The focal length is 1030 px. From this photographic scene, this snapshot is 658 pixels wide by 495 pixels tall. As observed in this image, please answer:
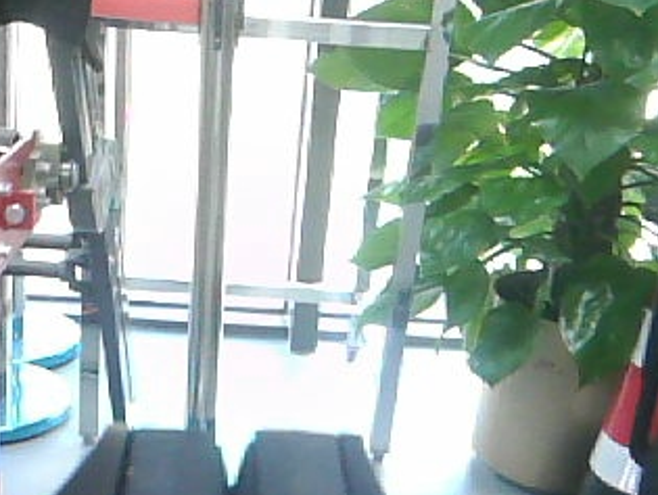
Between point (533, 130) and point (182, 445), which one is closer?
point (182, 445)

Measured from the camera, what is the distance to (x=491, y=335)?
171.5 cm

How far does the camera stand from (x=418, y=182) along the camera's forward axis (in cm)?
166.7

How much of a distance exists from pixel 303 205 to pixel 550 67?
67.7cm

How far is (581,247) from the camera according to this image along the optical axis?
5.671ft

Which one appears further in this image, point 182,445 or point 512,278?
point 512,278

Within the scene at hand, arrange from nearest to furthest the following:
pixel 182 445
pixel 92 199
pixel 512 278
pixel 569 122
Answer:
pixel 182 445
pixel 92 199
pixel 569 122
pixel 512 278

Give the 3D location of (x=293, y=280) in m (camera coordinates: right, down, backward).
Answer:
(-0.080, 0.076, -2.361)

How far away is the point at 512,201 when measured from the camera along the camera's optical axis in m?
1.529

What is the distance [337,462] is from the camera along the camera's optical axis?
0.105 metres

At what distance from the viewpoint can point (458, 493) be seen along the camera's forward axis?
1848 mm

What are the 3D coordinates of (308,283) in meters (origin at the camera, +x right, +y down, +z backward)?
(-0.047, 0.080, -2.357)

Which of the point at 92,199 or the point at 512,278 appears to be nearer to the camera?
the point at 92,199

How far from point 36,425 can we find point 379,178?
893mm

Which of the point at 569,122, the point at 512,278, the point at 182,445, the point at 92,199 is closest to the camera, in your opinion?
the point at 182,445

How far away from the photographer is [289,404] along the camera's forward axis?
2129mm

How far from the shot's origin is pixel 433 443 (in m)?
2.023

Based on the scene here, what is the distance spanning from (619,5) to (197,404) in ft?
3.035

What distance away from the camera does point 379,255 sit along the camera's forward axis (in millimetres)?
1828

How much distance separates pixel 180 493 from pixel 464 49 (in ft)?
5.058

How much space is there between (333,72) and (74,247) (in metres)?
0.868

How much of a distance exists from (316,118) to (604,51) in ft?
2.730

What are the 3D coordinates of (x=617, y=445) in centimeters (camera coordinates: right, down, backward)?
(44.4, 30.9, -165.1)
